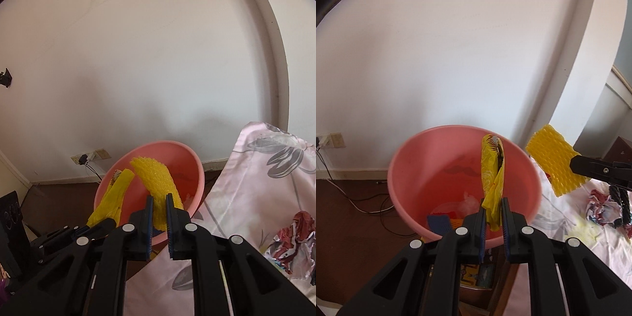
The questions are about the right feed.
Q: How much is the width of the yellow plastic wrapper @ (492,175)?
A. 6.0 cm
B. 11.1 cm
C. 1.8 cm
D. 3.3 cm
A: C
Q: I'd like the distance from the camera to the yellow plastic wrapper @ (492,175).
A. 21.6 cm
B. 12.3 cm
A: B
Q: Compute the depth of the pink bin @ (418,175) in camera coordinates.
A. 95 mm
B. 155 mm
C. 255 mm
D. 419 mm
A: C
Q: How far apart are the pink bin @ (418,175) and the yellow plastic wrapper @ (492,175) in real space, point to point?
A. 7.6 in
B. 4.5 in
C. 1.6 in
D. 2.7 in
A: A
